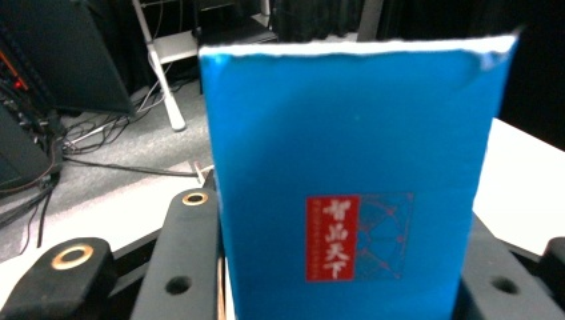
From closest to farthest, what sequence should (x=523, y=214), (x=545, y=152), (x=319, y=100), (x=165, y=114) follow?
1. (x=319, y=100)
2. (x=523, y=214)
3. (x=545, y=152)
4. (x=165, y=114)

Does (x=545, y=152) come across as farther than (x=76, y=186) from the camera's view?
No

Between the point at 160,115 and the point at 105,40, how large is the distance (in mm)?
488

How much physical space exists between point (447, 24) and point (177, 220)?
1482mm

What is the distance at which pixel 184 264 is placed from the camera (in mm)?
61

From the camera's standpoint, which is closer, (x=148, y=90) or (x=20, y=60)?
(x=20, y=60)

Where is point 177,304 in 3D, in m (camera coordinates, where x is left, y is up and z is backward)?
(0.019, -0.026, -0.052)

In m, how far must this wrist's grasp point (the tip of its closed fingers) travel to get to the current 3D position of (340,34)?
2.69

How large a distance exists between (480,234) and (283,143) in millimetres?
56

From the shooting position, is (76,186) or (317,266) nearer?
(317,266)

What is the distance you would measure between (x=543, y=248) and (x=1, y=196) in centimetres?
179.9

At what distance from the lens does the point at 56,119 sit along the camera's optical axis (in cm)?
162.7

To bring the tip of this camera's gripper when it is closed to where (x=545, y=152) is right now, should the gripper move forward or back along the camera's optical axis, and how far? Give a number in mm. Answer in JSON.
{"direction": "forward", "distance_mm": 346}

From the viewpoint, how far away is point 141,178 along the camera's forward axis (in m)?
1.40

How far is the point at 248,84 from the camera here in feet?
0.15

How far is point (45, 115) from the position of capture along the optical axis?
1.57 meters

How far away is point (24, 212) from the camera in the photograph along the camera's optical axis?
1274 mm

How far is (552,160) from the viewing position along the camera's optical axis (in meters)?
0.44

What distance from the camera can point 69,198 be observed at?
4.354 feet

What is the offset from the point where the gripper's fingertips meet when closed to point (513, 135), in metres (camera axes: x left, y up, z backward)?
(-0.389, 0.038, -0.380)

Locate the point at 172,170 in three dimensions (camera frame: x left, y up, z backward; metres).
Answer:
(0.539, -0.048, -1.420)

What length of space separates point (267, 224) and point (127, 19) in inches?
75.93

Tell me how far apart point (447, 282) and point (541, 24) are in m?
1.28

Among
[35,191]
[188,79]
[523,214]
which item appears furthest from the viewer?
[188,79]

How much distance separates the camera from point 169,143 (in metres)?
1.58

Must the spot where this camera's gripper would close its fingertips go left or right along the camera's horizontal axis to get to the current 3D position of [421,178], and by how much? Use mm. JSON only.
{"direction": "right", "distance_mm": 20}

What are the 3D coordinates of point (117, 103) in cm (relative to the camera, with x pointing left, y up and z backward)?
(89.0, 30.8, -155.7)
